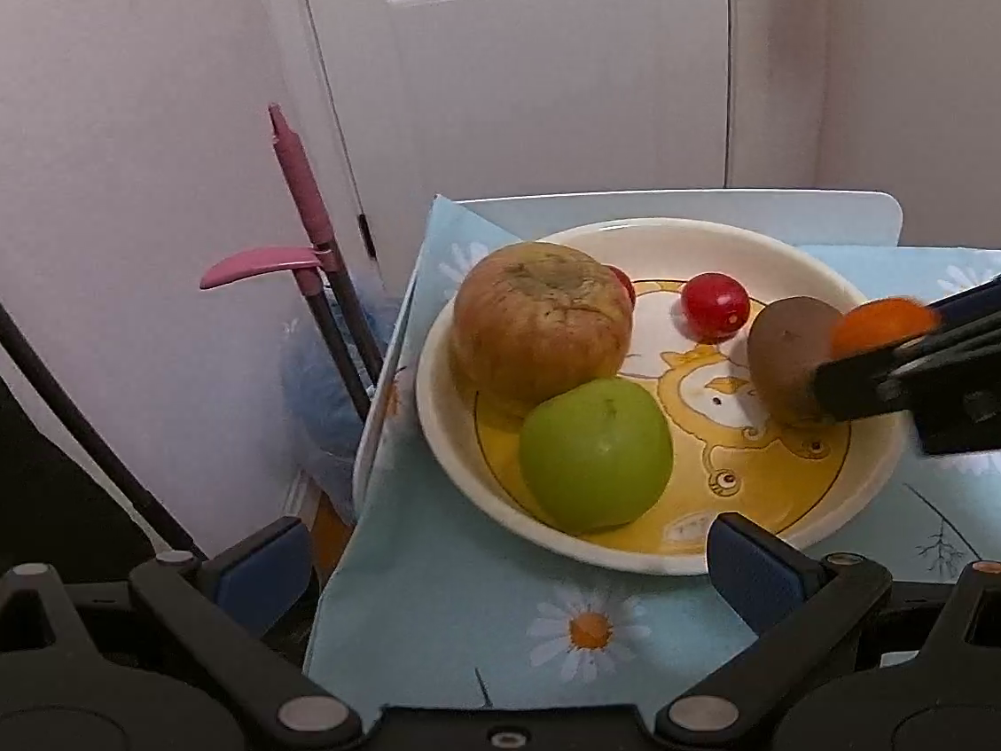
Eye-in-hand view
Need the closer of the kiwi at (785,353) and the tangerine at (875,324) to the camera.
the tangerine

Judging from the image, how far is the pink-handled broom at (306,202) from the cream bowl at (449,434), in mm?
295 mm

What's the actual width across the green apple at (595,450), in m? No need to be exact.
0.05 m

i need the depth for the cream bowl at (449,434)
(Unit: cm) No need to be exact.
25 cm

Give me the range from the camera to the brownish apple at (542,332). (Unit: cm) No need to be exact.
23 cm

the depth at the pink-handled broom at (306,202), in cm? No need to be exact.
47 cm

